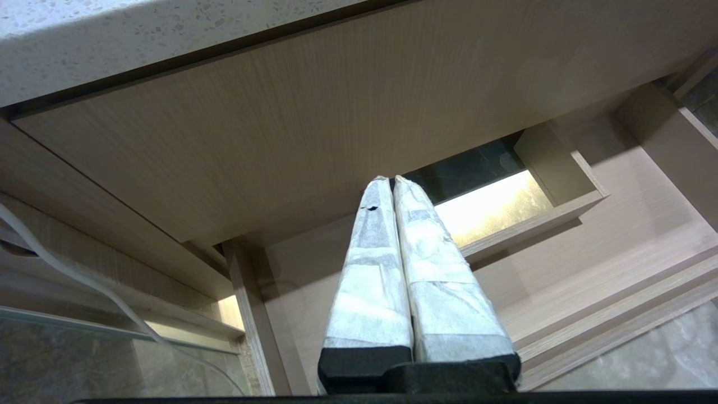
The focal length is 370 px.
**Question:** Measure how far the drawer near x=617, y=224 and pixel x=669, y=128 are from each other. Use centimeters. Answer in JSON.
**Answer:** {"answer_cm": 25.0}

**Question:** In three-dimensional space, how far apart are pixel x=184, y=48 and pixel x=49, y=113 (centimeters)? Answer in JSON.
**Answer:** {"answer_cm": 13.2}

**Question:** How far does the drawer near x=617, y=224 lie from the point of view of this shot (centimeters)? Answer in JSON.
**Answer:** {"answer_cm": 81.3}

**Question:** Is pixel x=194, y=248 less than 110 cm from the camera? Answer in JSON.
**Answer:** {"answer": true}

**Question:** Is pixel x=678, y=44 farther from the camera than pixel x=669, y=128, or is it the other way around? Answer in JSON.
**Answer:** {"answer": "pixel x=669, y=128"}

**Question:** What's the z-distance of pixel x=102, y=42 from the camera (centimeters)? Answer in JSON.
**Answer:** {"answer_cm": 22.2}

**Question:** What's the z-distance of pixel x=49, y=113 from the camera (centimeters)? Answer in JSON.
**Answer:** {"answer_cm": 28.1}

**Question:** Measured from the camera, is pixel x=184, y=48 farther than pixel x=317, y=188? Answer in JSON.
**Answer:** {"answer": false}

